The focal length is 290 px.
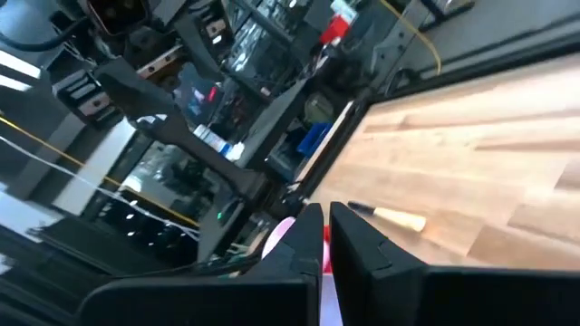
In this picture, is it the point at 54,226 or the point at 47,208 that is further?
the point at 47,208

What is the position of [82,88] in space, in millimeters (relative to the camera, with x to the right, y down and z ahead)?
(-194, -68, 264)

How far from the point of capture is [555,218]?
259 millimetres

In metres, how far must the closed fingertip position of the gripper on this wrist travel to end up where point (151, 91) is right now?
0.226

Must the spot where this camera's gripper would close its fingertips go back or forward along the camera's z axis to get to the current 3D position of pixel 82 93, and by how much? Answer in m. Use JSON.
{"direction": "forward", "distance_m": 0.159}

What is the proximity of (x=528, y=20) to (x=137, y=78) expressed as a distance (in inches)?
96.60

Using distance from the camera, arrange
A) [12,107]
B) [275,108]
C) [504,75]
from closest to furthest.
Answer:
[504,75] → [275,108] → [12,107]

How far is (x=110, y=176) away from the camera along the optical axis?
334.1 cm

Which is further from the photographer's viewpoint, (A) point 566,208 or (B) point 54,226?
(B) point 54,226

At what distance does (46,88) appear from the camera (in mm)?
2988

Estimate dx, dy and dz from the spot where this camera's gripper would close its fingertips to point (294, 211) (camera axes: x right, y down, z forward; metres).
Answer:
(-0.013, 0.105, 0.641)

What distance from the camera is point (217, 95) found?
1.135 meters

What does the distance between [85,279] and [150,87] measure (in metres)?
0.583

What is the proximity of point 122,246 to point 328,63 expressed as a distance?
2.725 meters

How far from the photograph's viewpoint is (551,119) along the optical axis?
32.3cm

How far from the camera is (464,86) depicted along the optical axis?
19.56 inches

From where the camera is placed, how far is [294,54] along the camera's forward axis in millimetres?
3792

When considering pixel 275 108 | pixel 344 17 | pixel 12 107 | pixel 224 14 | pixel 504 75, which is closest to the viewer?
pixel 224 14

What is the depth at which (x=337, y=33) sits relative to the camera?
8.029 ft

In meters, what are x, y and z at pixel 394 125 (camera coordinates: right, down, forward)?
(0.211, -0.080, 0.619)

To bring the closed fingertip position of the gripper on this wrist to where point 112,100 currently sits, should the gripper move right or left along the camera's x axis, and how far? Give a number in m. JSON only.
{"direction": "left", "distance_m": 0.185}

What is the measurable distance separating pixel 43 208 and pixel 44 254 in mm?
3360

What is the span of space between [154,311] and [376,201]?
49.7cm

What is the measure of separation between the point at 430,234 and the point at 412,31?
11.857 ft

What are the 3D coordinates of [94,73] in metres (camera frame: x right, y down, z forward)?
(-0.185, -0.083, 0.268)

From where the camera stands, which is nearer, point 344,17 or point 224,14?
point 224,14

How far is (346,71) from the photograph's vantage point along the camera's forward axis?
347.7 cm
